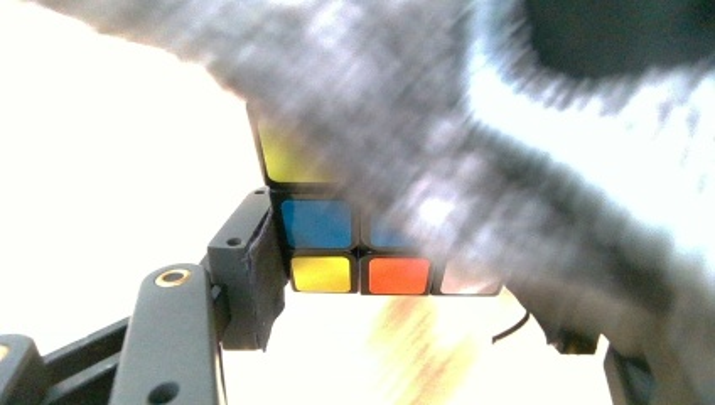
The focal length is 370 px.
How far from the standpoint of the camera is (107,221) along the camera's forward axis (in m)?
0.185

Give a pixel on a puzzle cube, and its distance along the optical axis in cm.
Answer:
(349, 245), 8.7 cm

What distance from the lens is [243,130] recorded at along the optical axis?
0.732 ft

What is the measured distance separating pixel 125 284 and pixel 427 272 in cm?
14.3

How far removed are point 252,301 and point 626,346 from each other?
0.222ft

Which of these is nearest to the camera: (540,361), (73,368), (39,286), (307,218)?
(73,368)

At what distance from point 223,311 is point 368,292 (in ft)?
0.124

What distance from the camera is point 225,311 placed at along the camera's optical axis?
0.071 metres

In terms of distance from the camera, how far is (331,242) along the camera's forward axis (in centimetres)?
8.7

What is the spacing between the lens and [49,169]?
0.690 feet

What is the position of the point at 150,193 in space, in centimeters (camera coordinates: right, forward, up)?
(-11.1, 19.6, 0.5)

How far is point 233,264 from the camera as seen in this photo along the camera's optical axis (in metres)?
0.070

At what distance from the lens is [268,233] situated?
0.081 meters

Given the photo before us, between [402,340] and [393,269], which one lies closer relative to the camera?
[393,269]

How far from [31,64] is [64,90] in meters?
0.055

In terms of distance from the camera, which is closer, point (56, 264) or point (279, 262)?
point (279, 262)

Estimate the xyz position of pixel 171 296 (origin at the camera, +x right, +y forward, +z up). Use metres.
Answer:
(-0.032, 0.063, -0.016)

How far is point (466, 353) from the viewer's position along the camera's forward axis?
5.47 inches
